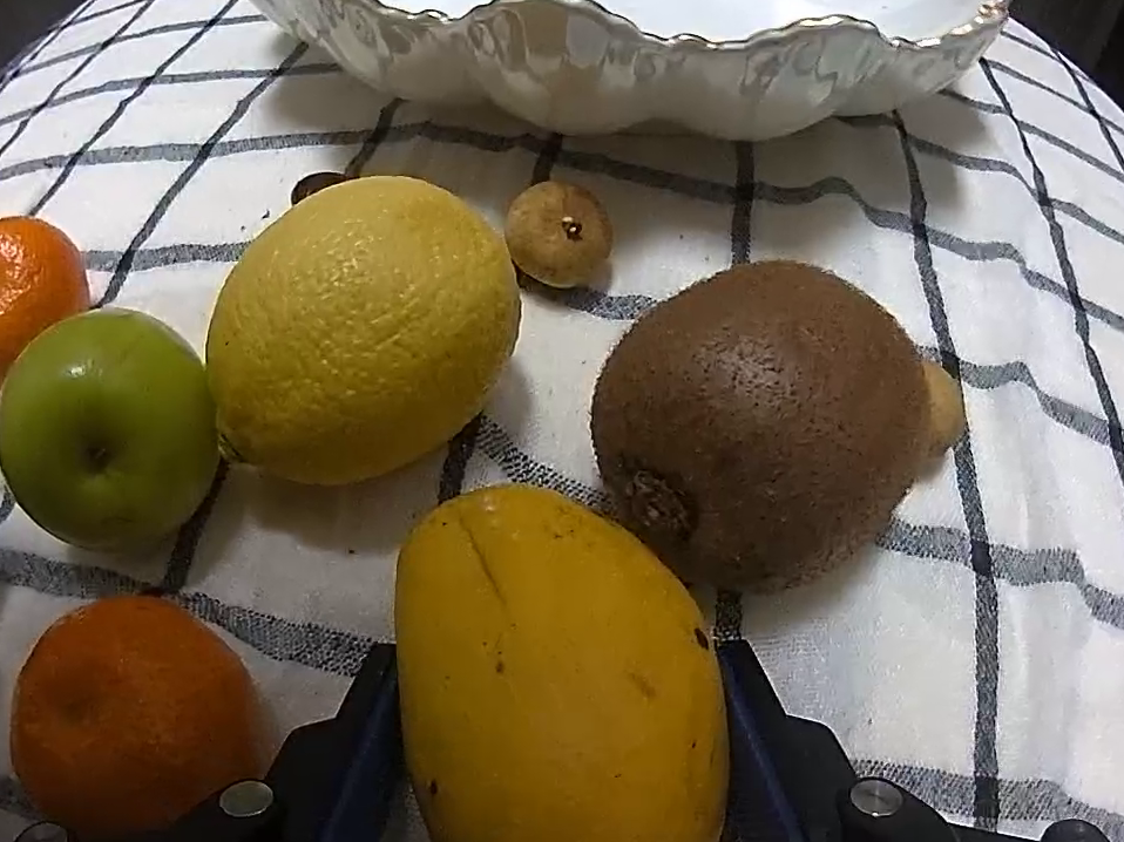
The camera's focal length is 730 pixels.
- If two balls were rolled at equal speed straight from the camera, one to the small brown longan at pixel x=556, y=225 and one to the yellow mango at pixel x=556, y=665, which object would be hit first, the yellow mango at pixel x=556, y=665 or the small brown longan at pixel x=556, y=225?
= the yellow mango
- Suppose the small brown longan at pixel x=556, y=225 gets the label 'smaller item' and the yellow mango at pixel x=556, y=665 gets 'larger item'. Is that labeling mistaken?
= no
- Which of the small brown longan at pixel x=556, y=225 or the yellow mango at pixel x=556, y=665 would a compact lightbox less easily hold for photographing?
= the yellow mango
